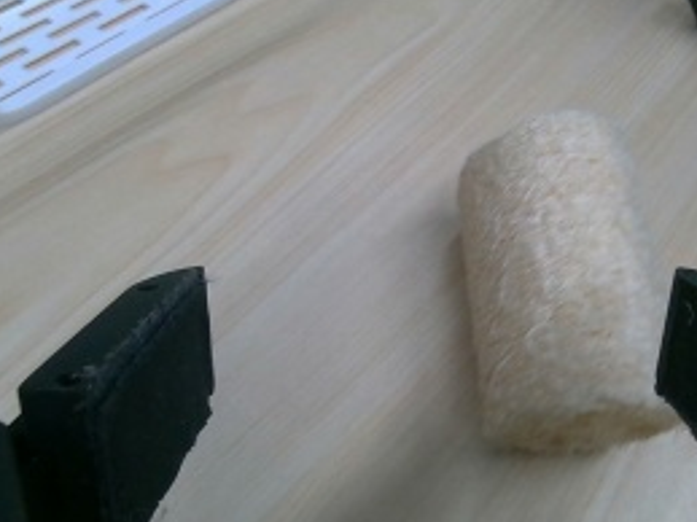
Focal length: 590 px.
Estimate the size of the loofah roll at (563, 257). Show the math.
Physical size ~ 8.5 cm
Edge pixels: (546, 113), (586, 450)
Apparent size = sqrt((586 - 546)**2 + (450 - 113)**2) = 339 px
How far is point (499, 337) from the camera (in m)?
0.14
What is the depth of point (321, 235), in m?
0.19
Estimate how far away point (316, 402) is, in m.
0.16
